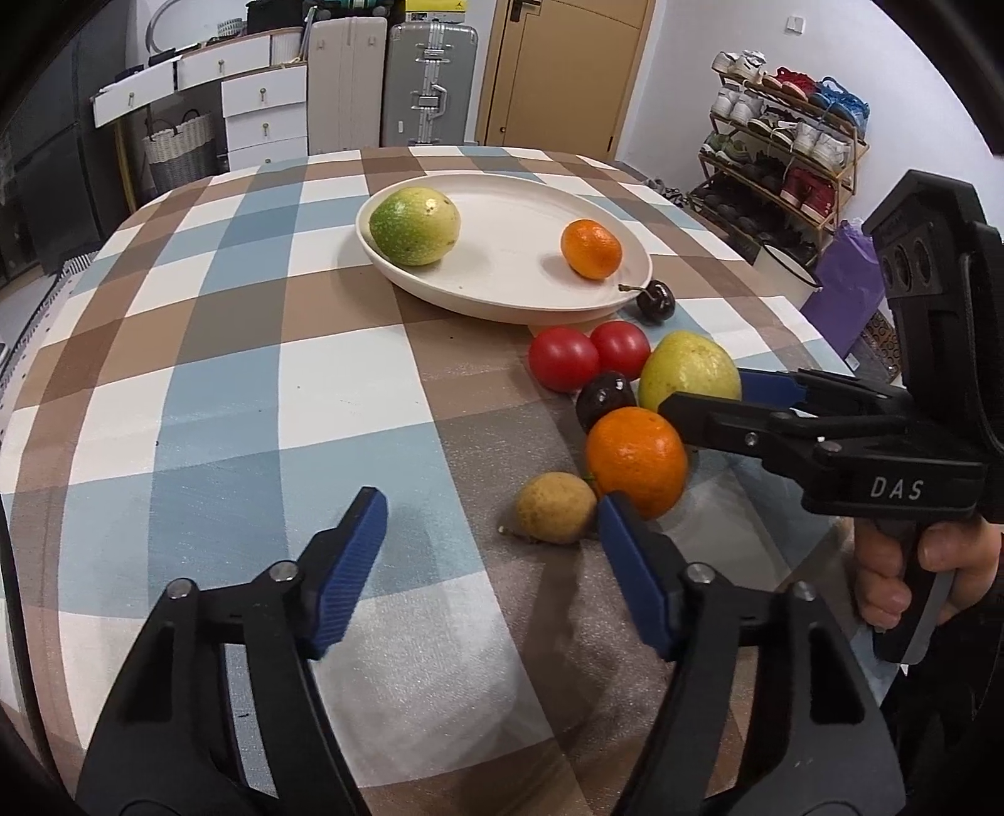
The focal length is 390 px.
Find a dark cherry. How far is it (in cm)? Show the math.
Pixel: (608, 392)
Endpoints: (576, 413), (629, 382)
Size in the image = sqrt((629 - 576)^2 + (413 - 382)^2) = 61 px
Actual size: about 2.6 cm
Distance = focal length * actual size / size in the image = 390 * 2.6 / 61 = 16.6 cm
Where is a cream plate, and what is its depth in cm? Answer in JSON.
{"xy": [507, 270], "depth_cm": 25.3}
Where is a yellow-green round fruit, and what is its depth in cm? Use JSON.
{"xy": [416, 225], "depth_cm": 20.3}
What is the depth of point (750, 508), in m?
0.15
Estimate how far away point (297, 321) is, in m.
0.20
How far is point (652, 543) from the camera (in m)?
0.09
